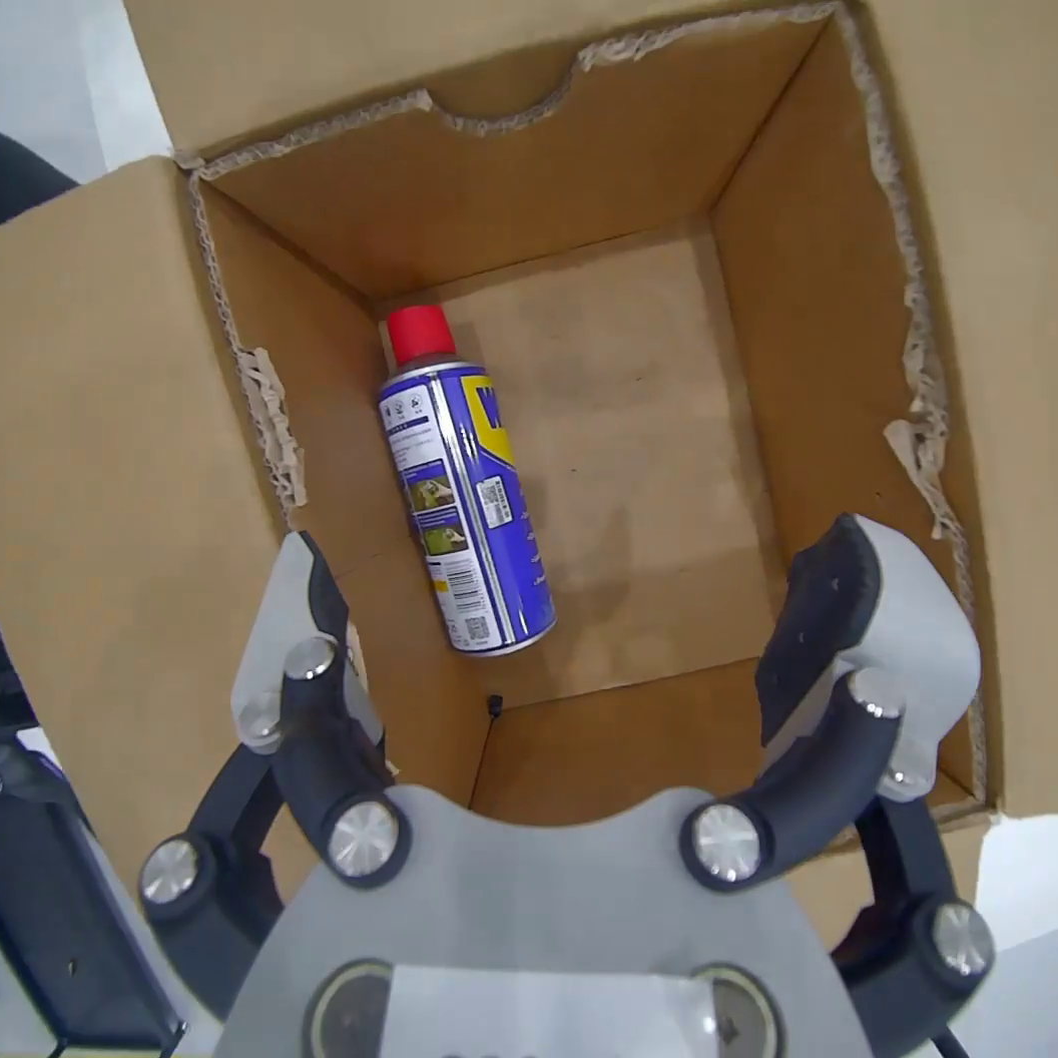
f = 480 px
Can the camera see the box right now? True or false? true
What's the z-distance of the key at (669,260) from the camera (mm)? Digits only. no key in this image
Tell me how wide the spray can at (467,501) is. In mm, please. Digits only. 61
